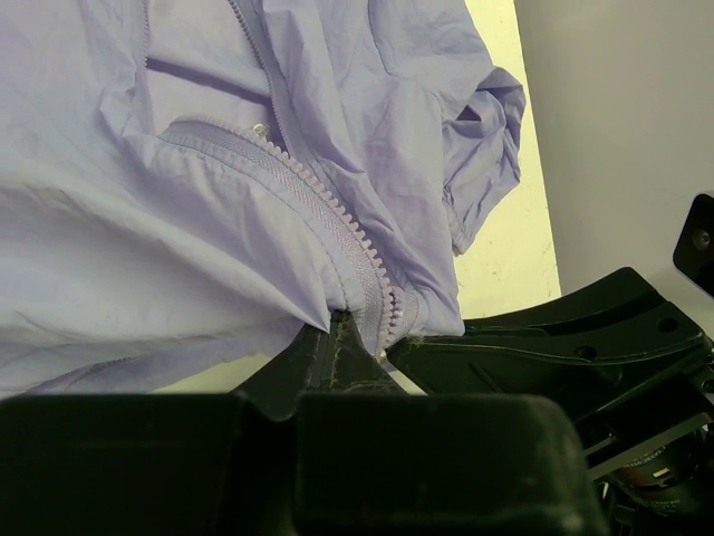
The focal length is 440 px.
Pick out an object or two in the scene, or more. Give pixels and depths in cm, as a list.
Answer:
- open zipper (324, 207): 14.8 cm

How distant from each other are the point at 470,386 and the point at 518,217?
43.8 centimetres

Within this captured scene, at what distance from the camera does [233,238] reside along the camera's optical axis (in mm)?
143

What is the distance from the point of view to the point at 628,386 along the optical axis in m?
0.18

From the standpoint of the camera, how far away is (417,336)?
0.588 feet

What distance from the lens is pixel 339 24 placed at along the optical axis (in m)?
0.41

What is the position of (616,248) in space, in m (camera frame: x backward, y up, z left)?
(-0.615, 0.034, -0.379)

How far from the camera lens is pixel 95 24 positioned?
280mm

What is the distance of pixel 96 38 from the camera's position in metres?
0.28

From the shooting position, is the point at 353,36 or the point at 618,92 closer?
the point at 353,36

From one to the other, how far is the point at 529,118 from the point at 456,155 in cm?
20.1

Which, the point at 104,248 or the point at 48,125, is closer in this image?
the point at 104,248

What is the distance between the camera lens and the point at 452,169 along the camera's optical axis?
481mm

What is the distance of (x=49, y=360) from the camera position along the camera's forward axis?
0.23 m

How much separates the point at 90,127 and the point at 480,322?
0.25 meters

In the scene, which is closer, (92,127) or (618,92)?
(92,127)

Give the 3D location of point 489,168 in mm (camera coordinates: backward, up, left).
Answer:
(-520, 124, -168)

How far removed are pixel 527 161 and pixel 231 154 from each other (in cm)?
54.6
